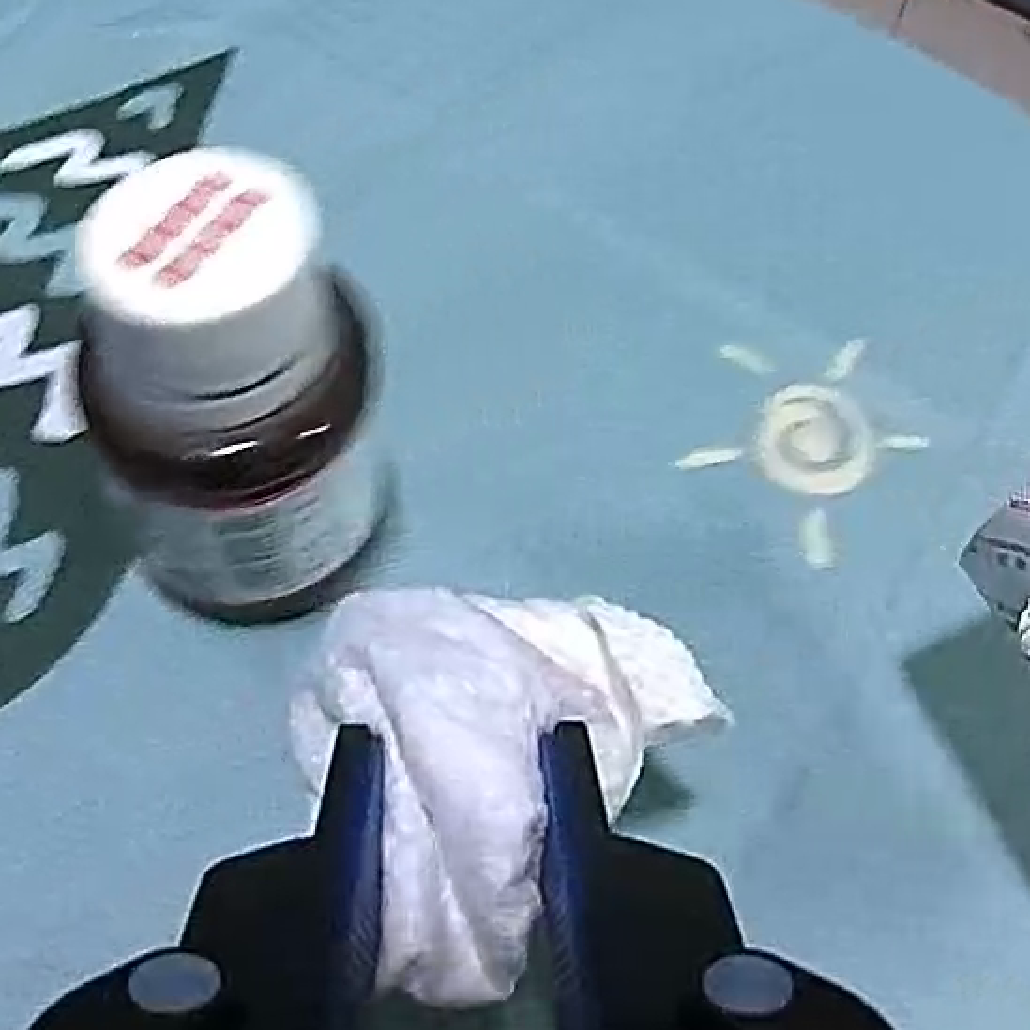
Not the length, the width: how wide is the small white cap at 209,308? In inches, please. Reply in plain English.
roughly 1.2 in
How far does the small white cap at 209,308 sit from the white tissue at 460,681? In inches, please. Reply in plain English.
Roughly 2.1 in.
